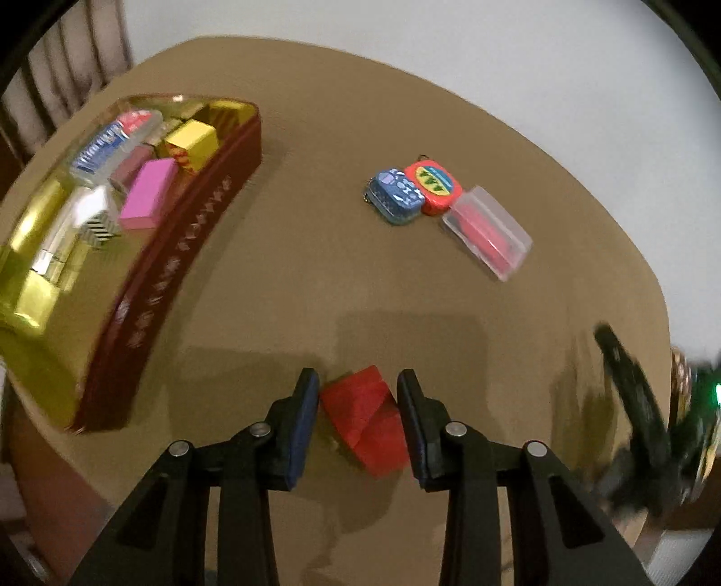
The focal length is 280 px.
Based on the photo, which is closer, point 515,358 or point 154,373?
point 154,373

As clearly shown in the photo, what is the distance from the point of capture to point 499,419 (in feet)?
0.563

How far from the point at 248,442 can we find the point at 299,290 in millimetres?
112

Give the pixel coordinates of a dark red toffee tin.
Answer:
(171, 271)

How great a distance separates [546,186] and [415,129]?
8.04 inches

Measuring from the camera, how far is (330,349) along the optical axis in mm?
162

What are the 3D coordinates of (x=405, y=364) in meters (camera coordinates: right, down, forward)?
(0.028, 0.037, 0.169)

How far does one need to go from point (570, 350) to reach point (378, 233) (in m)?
0.214

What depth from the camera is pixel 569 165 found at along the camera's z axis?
0.345 m

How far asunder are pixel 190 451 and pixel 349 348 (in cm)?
11.4

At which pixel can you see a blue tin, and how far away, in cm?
[394,195], 18.3 cm

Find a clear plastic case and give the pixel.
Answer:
(489, 232)

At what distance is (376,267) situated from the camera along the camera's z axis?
0.186m

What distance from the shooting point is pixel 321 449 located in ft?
0.467

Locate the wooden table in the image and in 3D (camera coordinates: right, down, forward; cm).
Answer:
(289, 271), at (-4.5, -2.2, 17.2)

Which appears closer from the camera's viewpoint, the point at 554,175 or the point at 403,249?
the point at 403,249

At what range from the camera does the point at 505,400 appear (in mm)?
178

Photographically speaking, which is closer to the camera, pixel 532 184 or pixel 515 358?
pixel 515 358

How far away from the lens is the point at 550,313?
0.216m

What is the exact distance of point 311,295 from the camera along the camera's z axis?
0.170 m

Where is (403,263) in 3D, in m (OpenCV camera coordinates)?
(0.030, -0.030, 0.192)

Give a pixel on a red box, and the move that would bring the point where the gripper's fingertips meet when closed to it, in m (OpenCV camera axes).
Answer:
(367, 418), offset (0.003, 0.015, -0.016)
